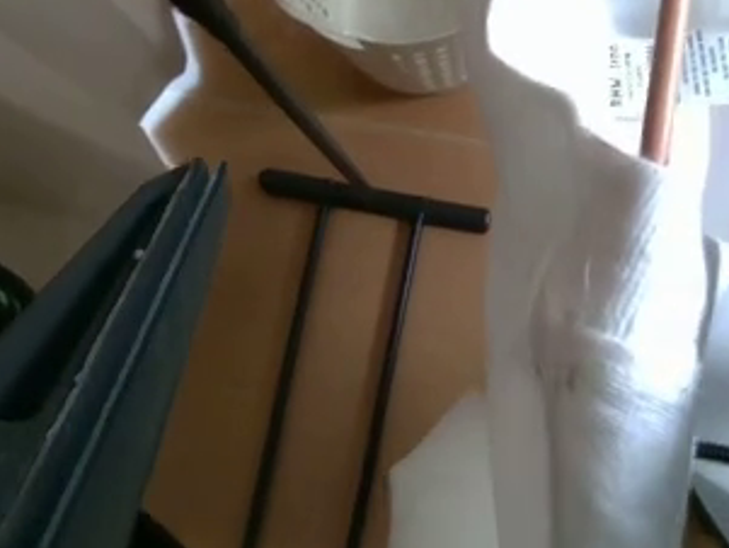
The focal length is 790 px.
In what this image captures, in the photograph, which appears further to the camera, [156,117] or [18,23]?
[156,117]

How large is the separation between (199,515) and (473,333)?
0.54m

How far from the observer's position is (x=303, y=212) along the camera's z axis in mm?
1337

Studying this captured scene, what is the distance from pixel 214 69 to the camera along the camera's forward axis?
55.02 inches

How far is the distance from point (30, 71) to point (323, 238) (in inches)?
20.04

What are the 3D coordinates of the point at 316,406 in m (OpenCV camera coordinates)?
(-0.074, 0.212, 1.305)

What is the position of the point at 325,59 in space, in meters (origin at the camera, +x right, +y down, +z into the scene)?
(-0.065, -0.376, 1.349)

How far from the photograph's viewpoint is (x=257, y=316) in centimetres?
134.3

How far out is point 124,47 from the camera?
1.20 meters

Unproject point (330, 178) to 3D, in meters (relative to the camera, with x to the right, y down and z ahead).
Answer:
(-0.054, -0.165, 1.328)

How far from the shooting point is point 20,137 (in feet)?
3.41

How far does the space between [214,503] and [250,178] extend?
540 mm

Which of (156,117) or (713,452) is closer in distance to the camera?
(713,452)

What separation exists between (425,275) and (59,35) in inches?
25.08

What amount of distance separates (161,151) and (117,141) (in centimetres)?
14.5

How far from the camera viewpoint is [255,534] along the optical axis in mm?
1299

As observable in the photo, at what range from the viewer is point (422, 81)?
1.20 metres

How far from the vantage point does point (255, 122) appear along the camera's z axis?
1.37 m

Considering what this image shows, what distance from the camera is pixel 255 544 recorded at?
1303mm

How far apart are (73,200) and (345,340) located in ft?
1.53
